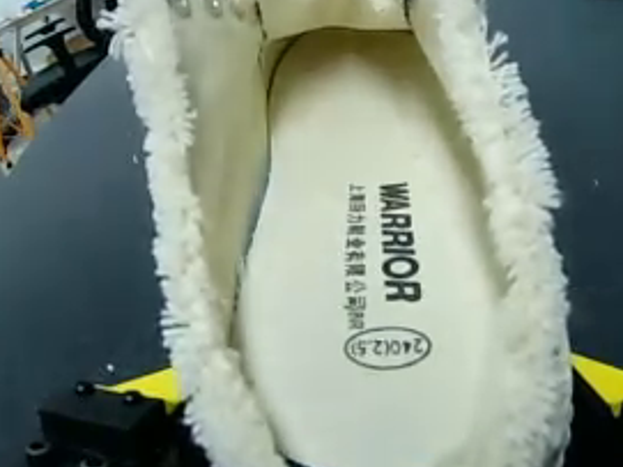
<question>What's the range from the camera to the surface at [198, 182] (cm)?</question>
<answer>roughly 9.9 cm</answer>
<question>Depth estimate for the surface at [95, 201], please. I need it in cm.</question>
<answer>roughly 22.9 cm</answer>
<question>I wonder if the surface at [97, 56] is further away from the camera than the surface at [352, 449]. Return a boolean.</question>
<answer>true</answer>
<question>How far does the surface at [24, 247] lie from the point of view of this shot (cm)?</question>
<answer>roughly 21.6 cm</answer>
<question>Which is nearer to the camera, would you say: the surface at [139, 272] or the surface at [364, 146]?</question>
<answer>the surface at [364, 146]</answer>
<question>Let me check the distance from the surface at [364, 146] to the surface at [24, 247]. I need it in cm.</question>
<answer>roughly 18.6 cm</answer>
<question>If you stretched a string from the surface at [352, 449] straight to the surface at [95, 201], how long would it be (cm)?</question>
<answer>roughly 20.0 cm</answer>
